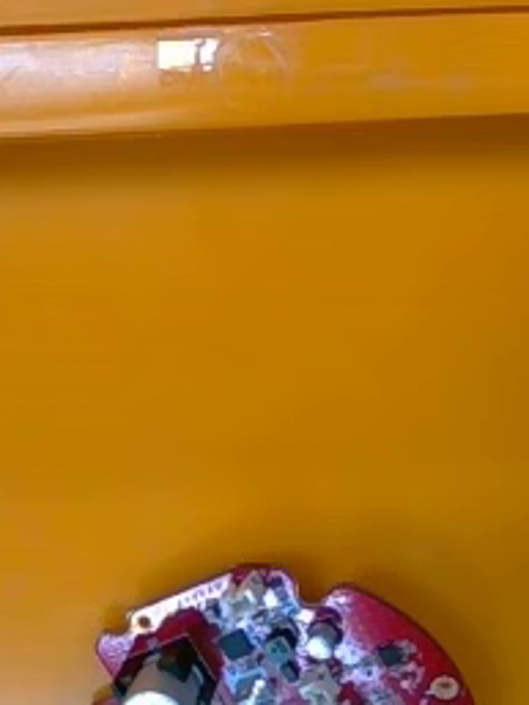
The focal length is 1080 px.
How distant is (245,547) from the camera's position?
25.1 cm

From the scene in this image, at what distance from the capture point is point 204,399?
9.52 inches

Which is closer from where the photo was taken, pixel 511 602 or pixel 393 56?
pixel 393 56

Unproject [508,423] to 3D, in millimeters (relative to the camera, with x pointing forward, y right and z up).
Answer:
(240, 55, -16)

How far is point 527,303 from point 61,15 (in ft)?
0.394

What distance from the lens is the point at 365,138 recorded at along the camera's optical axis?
225 millimetres

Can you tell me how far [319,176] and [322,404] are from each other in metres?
0.050

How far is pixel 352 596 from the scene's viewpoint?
237mm

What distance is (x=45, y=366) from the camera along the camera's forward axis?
0.242 metres

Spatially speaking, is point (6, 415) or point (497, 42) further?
point (6, 415)

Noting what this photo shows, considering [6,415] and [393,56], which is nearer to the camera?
[393,56]

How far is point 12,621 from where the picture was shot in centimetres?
25.9

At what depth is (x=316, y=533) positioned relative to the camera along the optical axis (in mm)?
249

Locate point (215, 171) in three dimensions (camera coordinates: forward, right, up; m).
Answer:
(0.229, -0.010, 0.038)

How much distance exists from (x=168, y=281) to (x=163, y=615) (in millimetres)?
76

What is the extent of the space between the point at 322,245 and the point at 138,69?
0.079 meters

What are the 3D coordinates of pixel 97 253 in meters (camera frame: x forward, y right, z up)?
(0.235, -0.035, 0.021)

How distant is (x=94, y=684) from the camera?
0.860ft

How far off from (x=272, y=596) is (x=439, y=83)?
127 mm

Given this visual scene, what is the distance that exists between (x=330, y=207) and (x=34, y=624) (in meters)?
0.119

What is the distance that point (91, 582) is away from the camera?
0.255 meters
